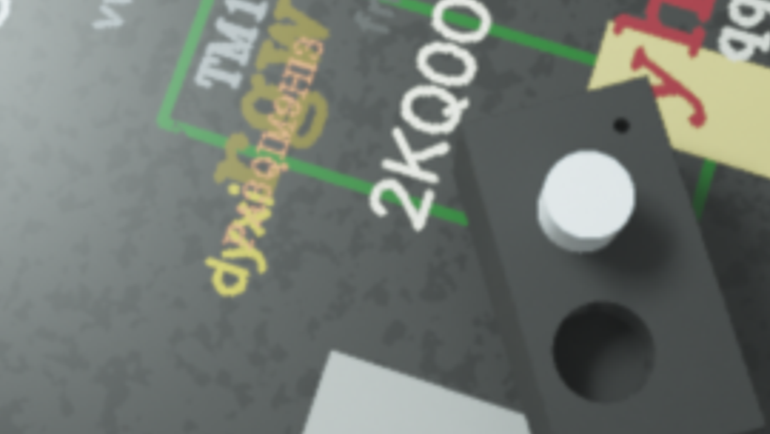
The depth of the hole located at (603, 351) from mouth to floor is 1.7 centimeters.
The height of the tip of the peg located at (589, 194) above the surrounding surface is 1.9 centimeters.
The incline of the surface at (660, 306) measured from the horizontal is 1 degree.
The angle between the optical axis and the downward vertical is 13 degrees.
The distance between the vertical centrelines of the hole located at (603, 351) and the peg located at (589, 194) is 3.8 centimeters.
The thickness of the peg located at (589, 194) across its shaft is 2.3 centimeters.
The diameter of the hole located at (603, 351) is 2.7 centimeters.
